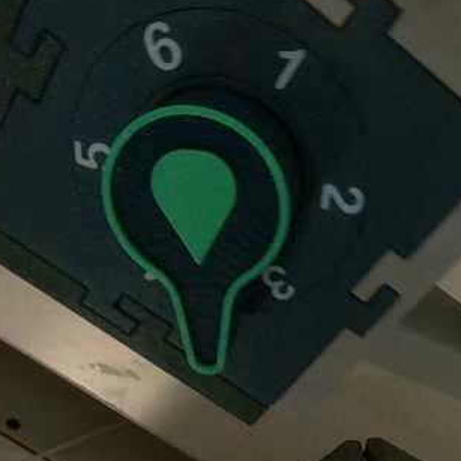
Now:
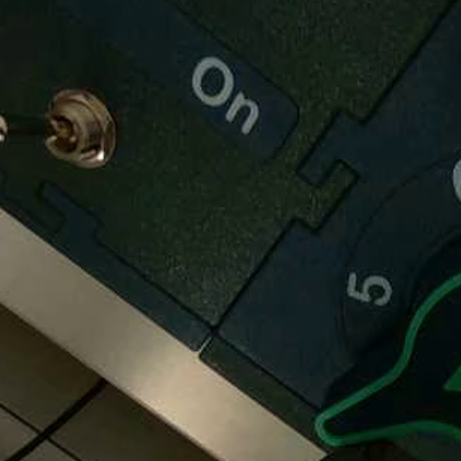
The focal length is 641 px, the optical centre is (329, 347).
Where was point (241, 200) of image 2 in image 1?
out of view
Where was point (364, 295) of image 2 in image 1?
[90, 162]
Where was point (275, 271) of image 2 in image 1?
[9, 142]
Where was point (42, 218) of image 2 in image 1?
out of view
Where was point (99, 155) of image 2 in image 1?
out of view
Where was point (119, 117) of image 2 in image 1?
out of view
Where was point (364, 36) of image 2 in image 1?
out of view
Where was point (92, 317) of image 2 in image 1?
out of view
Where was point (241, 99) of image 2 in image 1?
out of view
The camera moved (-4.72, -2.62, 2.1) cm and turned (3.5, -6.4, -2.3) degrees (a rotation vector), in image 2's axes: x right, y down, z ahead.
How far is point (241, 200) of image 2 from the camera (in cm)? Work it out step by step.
Match in image 1: out of view, so can't triangulate
Depth by eye ~ 14.2 cm
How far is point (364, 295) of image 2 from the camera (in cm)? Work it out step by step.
Match in image 1: (90, 162)
Lens distortion: small
Corrected for the turn = (90, 162) rotated by (-3.5, 6.4, 2.3) degrees = (178, 202)
Shift in x = 178 - 364 = -186 px
Pixels from centre = 178 - 329 = -151 px
Depth = (focal length * move right - pixels from centre * move ahead) / shift = (641 * (-4.72) - (-151) * 2.1) / (-186) = (-3025.52 - (-317.1)) / (-186) = -2708.42 / (-186) = 14.6 cm
